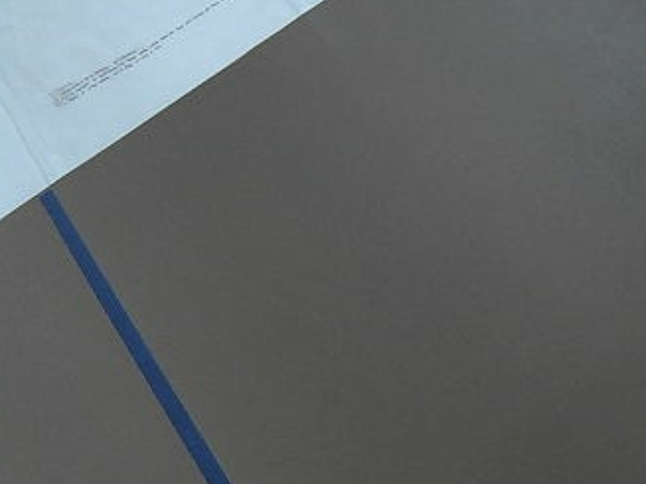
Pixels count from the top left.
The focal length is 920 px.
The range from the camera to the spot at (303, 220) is 56.0 centimetres.
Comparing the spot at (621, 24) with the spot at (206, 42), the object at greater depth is the spot at (206, 42).
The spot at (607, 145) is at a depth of 53.0 centimetres.
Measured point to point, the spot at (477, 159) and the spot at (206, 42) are 33.1 centimetres apart.
